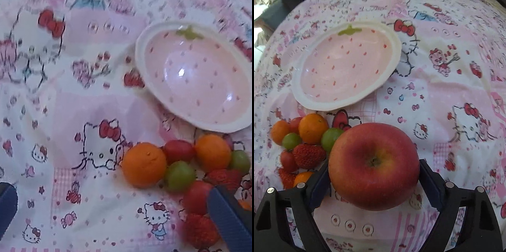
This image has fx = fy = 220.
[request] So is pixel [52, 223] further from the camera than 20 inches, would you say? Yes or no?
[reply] no
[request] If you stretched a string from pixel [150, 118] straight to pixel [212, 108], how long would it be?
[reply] about 4.0 inches
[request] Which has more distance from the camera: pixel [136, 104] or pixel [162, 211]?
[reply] pixel [136, 104]
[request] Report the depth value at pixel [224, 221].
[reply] about 3.6 inches
